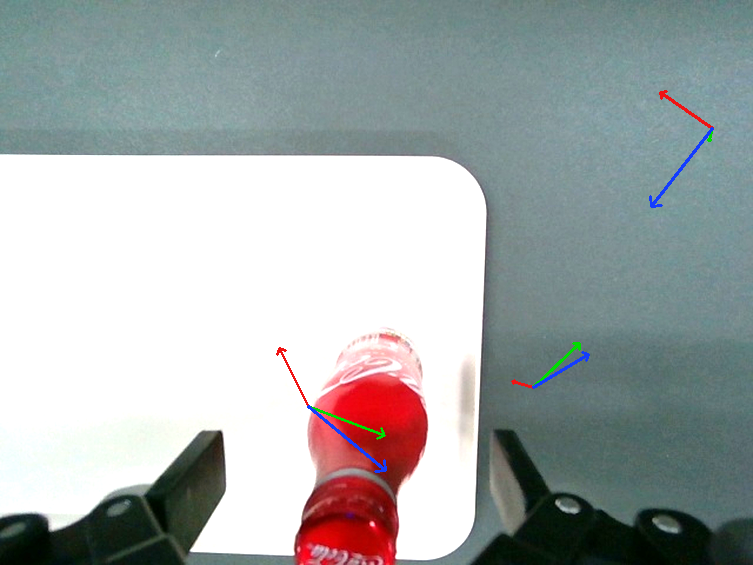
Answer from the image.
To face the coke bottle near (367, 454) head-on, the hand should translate 0 cm right and 1 cm down.
